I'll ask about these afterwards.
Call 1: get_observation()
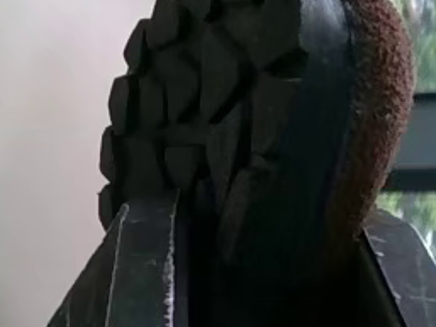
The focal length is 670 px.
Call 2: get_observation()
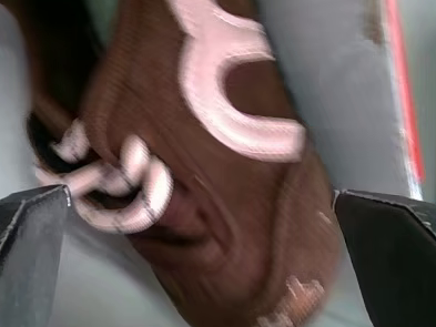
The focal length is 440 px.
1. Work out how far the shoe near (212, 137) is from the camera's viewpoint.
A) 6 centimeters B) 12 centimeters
B
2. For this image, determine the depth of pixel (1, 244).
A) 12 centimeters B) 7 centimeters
B
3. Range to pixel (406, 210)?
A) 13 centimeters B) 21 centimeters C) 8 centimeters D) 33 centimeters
C
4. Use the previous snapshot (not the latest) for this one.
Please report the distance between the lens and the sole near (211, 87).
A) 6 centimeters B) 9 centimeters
B
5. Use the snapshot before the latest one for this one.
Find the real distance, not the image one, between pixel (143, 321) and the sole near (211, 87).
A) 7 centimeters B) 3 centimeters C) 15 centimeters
B
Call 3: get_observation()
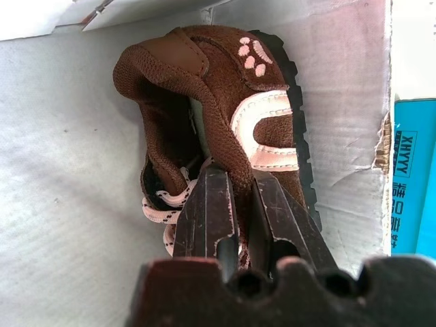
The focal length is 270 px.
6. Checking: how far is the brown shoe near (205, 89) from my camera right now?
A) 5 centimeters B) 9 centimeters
B
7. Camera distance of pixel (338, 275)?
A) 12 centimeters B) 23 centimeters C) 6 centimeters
C
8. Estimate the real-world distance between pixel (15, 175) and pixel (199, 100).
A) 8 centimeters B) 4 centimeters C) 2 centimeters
A
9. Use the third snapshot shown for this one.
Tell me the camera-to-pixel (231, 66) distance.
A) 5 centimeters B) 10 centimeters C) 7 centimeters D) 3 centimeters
B
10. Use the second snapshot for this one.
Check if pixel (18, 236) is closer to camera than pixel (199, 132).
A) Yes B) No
A
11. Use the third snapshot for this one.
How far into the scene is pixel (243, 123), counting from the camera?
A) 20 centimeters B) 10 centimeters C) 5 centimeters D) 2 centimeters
B
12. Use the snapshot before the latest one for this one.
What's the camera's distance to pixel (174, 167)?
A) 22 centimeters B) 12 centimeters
B
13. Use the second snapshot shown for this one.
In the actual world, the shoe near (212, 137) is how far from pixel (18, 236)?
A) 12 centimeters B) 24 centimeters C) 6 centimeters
C
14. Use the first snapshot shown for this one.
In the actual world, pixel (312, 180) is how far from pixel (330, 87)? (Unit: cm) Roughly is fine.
1 centimeter
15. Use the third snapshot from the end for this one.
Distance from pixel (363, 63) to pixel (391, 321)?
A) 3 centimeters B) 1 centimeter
A
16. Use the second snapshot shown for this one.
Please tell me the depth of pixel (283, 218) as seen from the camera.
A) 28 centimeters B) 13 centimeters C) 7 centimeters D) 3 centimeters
B
